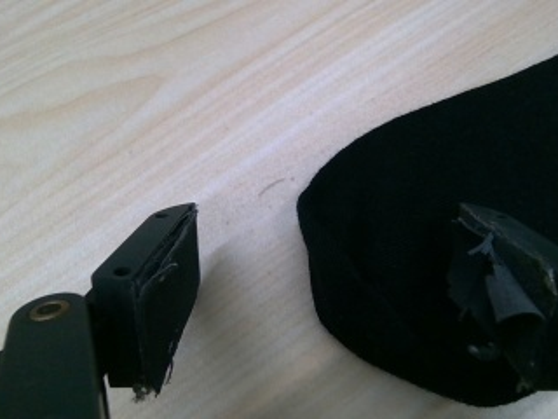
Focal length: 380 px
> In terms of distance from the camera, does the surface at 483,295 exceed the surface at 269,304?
No
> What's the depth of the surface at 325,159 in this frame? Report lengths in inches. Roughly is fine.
5 inches
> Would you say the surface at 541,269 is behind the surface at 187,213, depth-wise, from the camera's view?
No
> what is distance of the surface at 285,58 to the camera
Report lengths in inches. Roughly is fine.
5 inches
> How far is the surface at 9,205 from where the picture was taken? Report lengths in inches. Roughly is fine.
5 inches
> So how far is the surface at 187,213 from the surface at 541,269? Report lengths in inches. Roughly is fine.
3 inches
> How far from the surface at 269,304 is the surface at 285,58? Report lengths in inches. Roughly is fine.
3 inches
